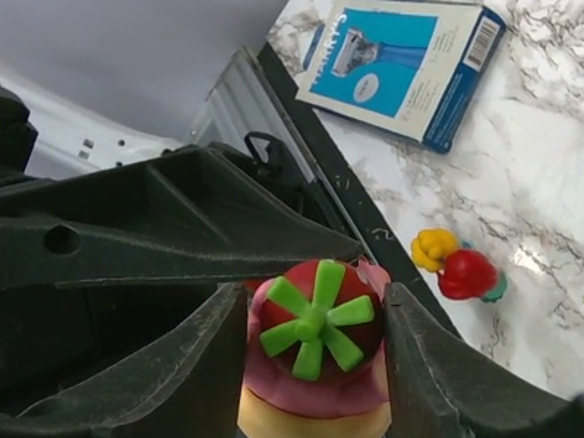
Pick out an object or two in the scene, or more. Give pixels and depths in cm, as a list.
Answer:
- flat blue rectangular box (401, 66): 48.2 cm
- red-and-yellow figurine (460, 273): 36.4 cm

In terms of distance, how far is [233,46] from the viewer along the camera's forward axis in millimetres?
770

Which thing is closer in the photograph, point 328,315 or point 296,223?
point 328,315

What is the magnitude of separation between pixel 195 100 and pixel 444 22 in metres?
0.44

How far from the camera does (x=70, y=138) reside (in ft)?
1.59

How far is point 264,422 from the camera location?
0.498 ft

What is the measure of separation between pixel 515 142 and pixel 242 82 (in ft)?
1.39

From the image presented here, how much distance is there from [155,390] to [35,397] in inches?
5.18

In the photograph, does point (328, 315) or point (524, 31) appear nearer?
point (328, 315)

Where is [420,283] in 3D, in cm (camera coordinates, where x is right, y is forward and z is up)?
(10.3, 45.0, -5.1)

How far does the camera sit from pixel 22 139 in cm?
30.4

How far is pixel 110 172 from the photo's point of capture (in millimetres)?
186

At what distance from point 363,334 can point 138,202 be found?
0.10m

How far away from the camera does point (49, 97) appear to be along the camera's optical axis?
1.605ft

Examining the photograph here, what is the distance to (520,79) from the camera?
417 mm

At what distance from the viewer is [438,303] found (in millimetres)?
432

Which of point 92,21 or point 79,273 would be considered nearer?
point 79,273

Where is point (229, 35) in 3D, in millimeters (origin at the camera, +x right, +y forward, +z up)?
(-81, 758, 239)
